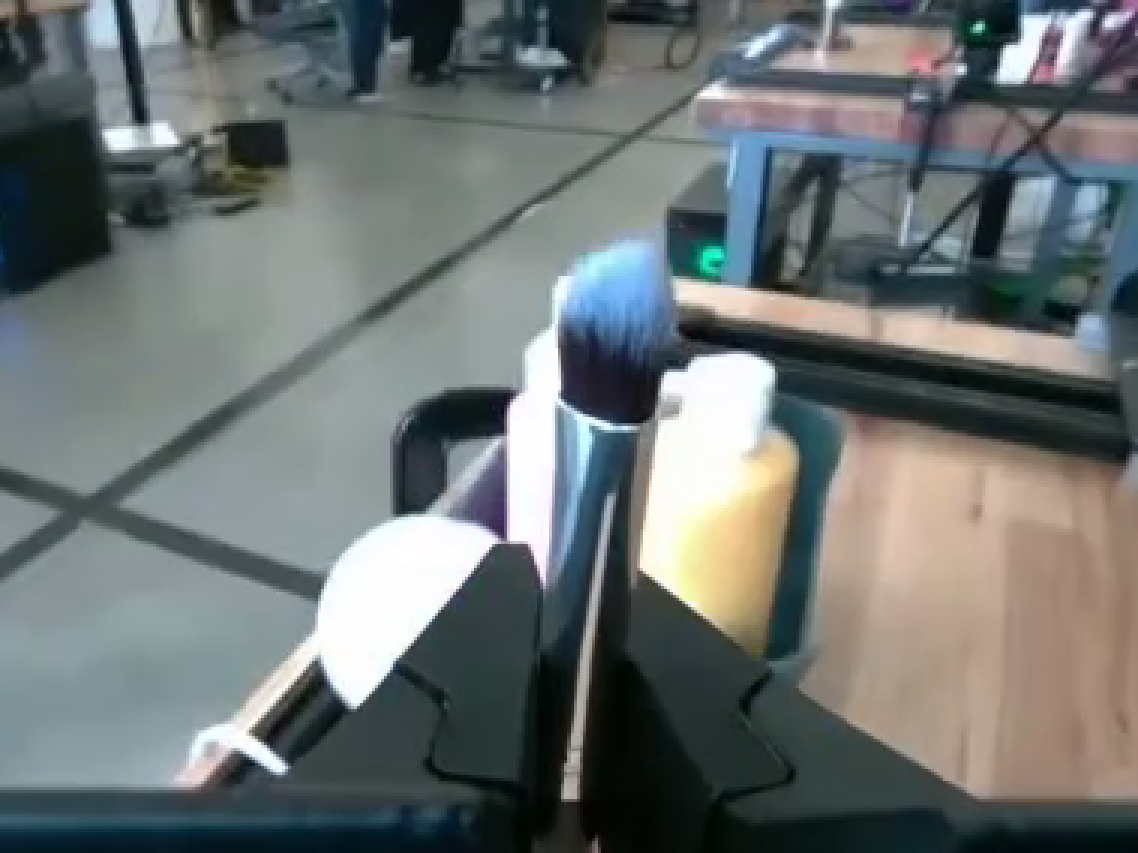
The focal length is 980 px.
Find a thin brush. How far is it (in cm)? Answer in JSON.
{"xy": [620, 307], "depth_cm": 7.2}
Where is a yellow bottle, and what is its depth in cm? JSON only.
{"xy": [725, 458], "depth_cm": 31.0}
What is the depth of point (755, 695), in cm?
7.1
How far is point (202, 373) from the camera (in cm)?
266.3
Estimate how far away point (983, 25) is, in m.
1.45
